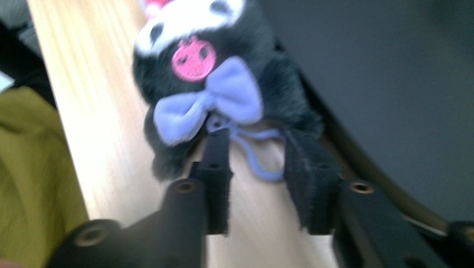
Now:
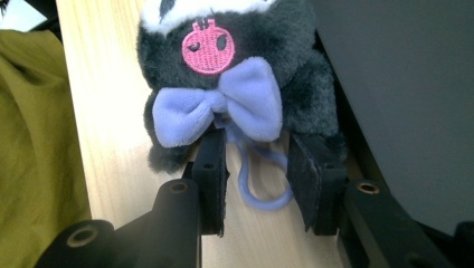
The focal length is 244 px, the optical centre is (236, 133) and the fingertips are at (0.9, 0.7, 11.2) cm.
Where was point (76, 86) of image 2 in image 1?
[67, 119]
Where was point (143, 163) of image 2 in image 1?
[145, 176]
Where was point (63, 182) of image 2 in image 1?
[54, 225]
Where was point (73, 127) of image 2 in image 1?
[61, 166]
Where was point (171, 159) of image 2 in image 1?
[173, 164]
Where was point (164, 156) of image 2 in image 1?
[167, 163]
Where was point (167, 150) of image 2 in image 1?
[169, 154]
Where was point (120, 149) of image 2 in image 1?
[120, 168]
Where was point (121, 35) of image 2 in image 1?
[107, 73]
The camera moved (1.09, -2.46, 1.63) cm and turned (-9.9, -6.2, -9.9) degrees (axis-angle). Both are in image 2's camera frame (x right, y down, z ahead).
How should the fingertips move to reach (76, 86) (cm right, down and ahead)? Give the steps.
In image 1: (67, 119)
Lens distortion: small
Corrected for the turn = (67, 119) rotated by (9.9, 6.2, 9.9) degrees = (107, 52)
Disparity in y = 52 - 86 = -34 px
Pixels from centre = 52 - 133 = -81 px
Depth = (focal length * move down - pixels from centre * move ahead) / disparity = (244 * (-2.46) - (-81) * 1.63) / (-34) = (-600.24 - (-132.03)) / (-34) = -468.21 / (-34) = 13.8 cm
Right of the camera = (x - centre x) * depth / focal length = (76 - 236) * 13.8 / 244 = -9.0 cm
Down from the camera = (y - centre y) * depth / focal length = (86 - 133) * 13.8 / 244 = -2.7 cm
Offset = (right, down, depth) - fingertips = (-9.0, -2.7, 13.8) - (0.9, 0.7, 11.2) = (-9.9, -3.4, 2.6) cm
Would closing now pinch that exact spot? no
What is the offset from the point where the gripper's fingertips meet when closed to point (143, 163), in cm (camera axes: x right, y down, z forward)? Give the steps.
In image 1: (145, 176)
Lens distortion: small
Corrected for the turn = (145, 176) rotated by (9.9, 6.2, 9.9) degrees = (173, 120)
Disparity in y = 120 - 163 = -43 px
Pixels from centre = 120 - 133 = -13 px
Depth = (focal length * move down - pixels from centre * move ahead) / disparity = (244 * (-2.46) - (-13) * 1.63) / (-43) = (-600.24 - (-21.19)) / (-43) = -579.05 / (-43) = 13.5 cm
Right of the camera = (x - centre x) * depth / focal length = (143 - 236) * 13.5 / 244 = -5.1 cm
Down from the camera = (y - centre y) * depth / focal length = (163 - 133) * 13.5 / 244 = 1.7 cm
Offset = (right, down, depth) - fingertips = (-5.1, 1.7, 13.5) - (0.9, 0.7, 11.2) = (-6.0, 1.0, 2.3) cm
Would closing now pinch that exact spot? no
